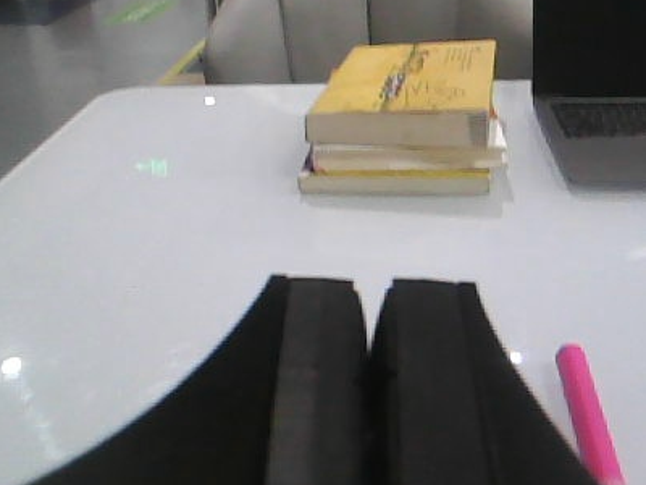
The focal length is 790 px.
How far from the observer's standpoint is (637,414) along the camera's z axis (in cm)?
39.0

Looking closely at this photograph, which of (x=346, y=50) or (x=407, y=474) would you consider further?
(x=346, y=50)

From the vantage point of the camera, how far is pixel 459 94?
0.623 metres

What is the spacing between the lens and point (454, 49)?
0.752 meters

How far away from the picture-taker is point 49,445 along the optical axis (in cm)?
40.1

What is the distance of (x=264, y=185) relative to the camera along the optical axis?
66.1 centimetres

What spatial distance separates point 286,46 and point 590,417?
0.852 metres

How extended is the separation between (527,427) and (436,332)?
0.019 m

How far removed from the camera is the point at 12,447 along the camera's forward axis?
402 millimetres

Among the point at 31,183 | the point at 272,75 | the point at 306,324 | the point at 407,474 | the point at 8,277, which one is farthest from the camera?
the point at 272,75

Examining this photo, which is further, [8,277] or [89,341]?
[8,277]

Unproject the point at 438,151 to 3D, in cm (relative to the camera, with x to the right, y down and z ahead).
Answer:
(9.0, -7.1, 61.2)

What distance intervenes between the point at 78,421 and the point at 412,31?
33.91 inches

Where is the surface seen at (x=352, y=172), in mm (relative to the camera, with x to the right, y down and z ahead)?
(24, -56, 626)

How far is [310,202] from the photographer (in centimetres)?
62.4

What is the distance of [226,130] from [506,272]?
1.214 ft

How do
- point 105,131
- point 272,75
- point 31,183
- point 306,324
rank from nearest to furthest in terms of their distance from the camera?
1. point 306,324
2. point 31,183
3. point 105,131
4. point 272,75

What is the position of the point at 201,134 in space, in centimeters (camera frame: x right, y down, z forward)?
(-11.9, -10.5, 77.4)

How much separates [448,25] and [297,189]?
0.577 m

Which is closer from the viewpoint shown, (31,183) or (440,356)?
(440,356)

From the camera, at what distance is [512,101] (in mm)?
818

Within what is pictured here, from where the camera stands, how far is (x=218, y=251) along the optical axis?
0.563m

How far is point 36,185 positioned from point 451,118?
0.354m
